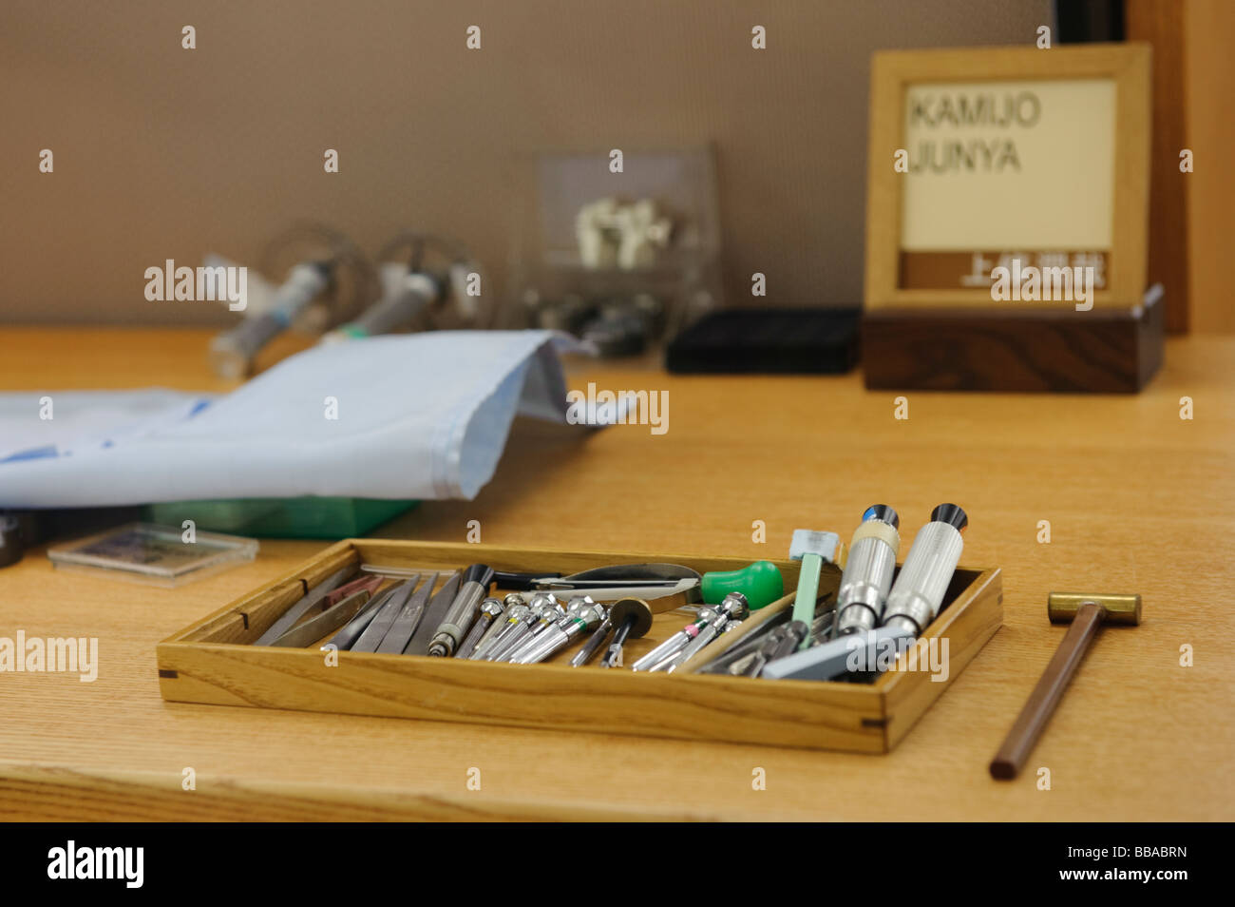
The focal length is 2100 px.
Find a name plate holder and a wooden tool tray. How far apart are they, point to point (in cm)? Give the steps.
Name plate holder: at (1011, 221), depth ≈ 127.0 cm
Wooden tool tray: at (552, 681), depth ≈ 77.3 cm
Difference across the image ≈ 34.6 cm
Depth difference = 127.0 - 77.3 = 49.7 cm
Total distance = √(difference across the image² + depth difference²) = √(34.6² + 49.7²) = 60.6 cm
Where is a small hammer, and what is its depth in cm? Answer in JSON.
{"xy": [1060, 668], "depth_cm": 79.0}
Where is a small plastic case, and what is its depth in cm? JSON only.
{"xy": [153, 555], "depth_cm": 99.0}
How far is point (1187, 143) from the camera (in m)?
1.334
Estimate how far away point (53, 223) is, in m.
1.677
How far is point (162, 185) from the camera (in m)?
1.632
